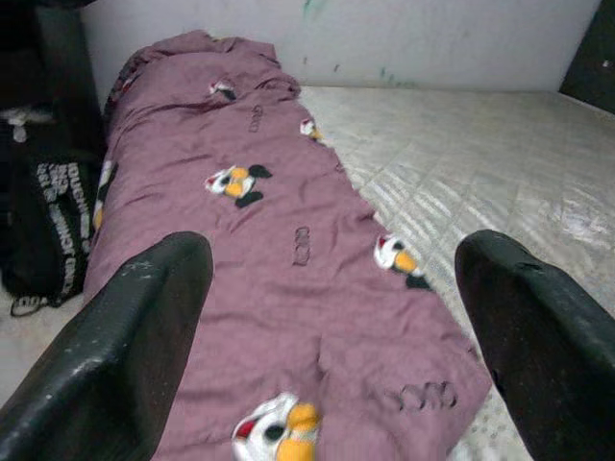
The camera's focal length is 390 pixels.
Estimate depth: the point at <345, 378>. Round it. Tell me briefly.
Its depth is about 40 cm.
Guess how far the point at <401, 197> is from the lens. Round it. Tell me briefly.
Roughly 80 cm from the viewpoint.
Where along the depth axis is the point at <377, 421>, counting from the camera? Round it. Tell me briefly.
Looks like 34 cm.
I'm wondering how far the point at <301, 213> is from the point at <401, 197>. Round it. Tell me briefly.
Just about 24 cm.
Compare the point at <352, 106> with the point at <205, 100>: which one is closer to the camera? Tell me briefly.
Closer: the point at <205, 100>
dist the point at <345, 378> to the point at <205, 100>? Round it. Tell me briefly.
Roughly 82 cm in a straight line.
